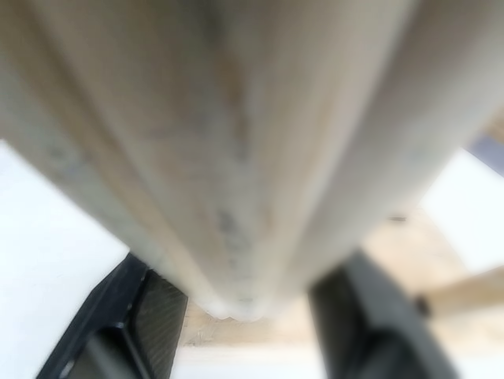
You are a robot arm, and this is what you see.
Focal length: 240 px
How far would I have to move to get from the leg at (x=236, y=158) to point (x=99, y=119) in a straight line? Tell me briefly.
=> Roughly 19 mm in a straight line.
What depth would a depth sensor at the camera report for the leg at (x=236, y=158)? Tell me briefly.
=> Roughly 34 mm.
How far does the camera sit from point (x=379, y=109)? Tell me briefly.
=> Roughly 31 mm from the viewpoint.
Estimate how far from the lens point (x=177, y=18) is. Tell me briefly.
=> I'd estimate 23 mm.
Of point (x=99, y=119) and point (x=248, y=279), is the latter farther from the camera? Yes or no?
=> Yes
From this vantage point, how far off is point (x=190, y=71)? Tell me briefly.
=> 26 mm.
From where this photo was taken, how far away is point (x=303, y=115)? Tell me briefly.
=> About 30 mm from the camera.
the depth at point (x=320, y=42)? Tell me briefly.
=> The camera is 25 mm from point (x=320, y=42).
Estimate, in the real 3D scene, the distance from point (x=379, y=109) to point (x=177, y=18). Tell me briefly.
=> Just about 25 mm.
